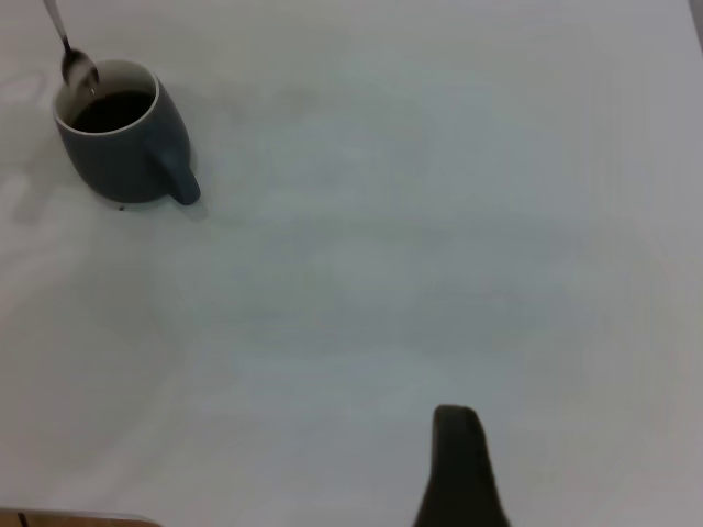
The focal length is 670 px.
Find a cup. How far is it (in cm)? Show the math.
Position in the image: (119, 137)
Opposite edges: (76, 167), (179, 116)
Size in the image = √((179 − 76)² + (167 − 116)²) = 115 px
Physical size ≈ 9.0 cm
Depth = focal length × physical size / size in the image = 670 × 9.0 / 115 = 52.4 cm
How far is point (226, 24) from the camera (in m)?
0.665
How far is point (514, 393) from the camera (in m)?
0.481
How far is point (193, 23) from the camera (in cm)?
66.6
